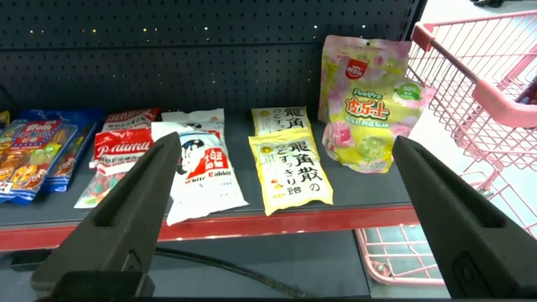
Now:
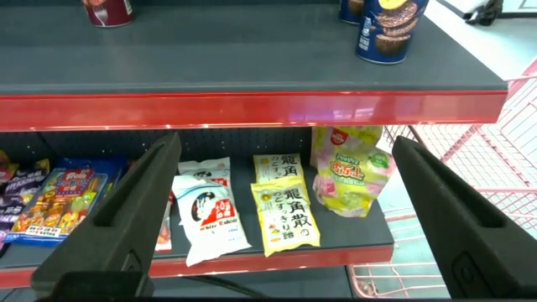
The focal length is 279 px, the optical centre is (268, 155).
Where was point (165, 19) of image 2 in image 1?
out of view
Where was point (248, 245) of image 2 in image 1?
[245, 202]
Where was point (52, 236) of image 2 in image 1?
[1, 192]
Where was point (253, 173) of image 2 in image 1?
[252, 127]
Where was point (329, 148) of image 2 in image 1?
[343, 83]
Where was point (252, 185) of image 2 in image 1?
[251, 138]
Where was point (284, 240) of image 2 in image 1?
[290, 196]
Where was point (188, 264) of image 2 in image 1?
[169, 223]
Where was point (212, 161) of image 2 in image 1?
[203, 113]
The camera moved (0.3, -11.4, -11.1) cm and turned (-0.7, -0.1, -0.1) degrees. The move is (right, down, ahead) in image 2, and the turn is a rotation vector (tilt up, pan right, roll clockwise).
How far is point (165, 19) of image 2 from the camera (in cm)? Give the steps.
Same point in image 1: out of view, so can't triangulate
Estimated depth ~ 45.1 cm
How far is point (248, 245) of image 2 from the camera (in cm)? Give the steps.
Same point in image 1: (245, 202)
Lens distortion: small
Corrected for the turn = (245, 202) rotated by (0.7, 0.1, 0.1) degrees = (245, 198)
Parallax in y = 198 - 245 = -47 px
Pixels from centre = 198 - 155 = 43 px
Depth = (focal length * move down - pixels from centre * move ahead) / parallax = (279 * (-11.4) - 43 * (-11.1)) / (-47) = (-3180.6 - (-477.3)) / (-47) = -2703.3 / (-47) = 57.5 cm
